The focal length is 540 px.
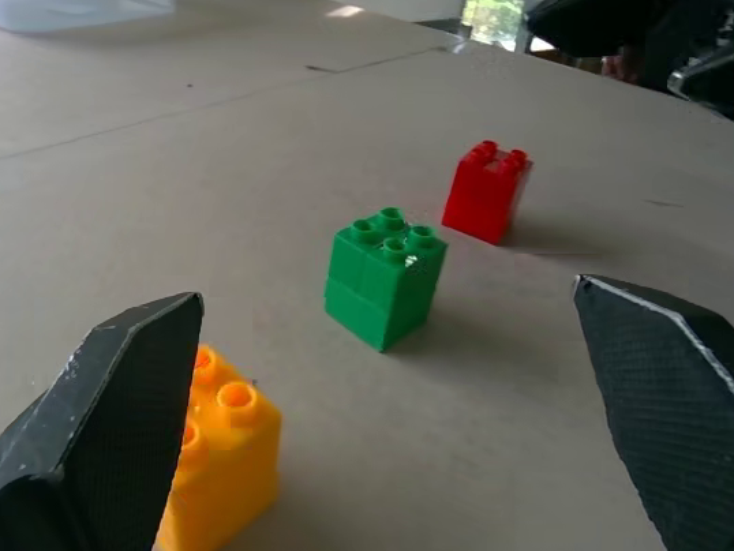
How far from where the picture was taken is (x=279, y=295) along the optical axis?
0.217 m

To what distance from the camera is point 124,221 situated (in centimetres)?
24.8

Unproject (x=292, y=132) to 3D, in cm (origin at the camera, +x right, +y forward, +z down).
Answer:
(-5.0, 36.3, -9.7)

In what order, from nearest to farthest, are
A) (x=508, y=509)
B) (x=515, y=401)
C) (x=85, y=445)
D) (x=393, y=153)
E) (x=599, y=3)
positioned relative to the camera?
(x=85, y=445), (x=508, y=509), (x=515, y=401), (x=599, y=3), (x=393, y=153)

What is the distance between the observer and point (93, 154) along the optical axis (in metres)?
0.303

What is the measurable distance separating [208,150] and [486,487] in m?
0.254

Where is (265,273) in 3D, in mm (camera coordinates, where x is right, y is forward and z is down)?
(-43, 228, -1)

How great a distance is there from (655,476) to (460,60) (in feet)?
1.895

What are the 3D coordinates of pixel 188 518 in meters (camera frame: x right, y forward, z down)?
(-0.040, 0.117, 0.054)

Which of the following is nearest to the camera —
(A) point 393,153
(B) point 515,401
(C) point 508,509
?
(C) point 508,509

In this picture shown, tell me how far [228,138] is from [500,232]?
0.184m

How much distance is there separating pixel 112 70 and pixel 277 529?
42.1 centimetres

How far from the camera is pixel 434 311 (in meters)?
0.223

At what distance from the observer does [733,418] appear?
6.5 centimetres

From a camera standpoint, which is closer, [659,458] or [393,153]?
[659,458]

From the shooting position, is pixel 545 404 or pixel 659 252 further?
pixel 659 252

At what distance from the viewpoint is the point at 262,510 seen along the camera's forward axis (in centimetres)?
14.0

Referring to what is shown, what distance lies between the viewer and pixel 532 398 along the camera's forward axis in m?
0.187

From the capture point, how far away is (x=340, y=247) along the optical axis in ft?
0.661

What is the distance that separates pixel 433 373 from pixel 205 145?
22.0 centimetres

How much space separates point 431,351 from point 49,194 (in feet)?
0.671

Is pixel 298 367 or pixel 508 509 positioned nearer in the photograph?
pixel 508 509

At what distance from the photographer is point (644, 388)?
0.083m
